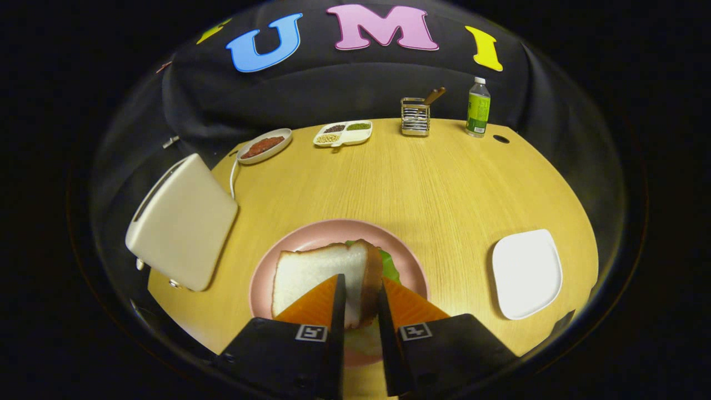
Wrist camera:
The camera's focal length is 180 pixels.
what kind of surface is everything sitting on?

a light wood-look table

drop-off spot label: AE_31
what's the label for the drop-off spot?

the drop-off spot is labelled AE_31.

From the viewpoint of this shot, is point column 437, row 180 under 5 in away? (yes/no)

no

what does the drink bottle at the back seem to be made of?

clear plastic

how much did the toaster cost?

can't tell from the photo

what is distance of point column 281, row 151 to the camera
Answer in inches. No need to be exact. Digits only.

18

Say how much deeper the green-labelled bottle seen at column 478, row 108 sits than the pink plate seen at column 266, row 278. Answer in inches. No need to be exact. Digits only.

6

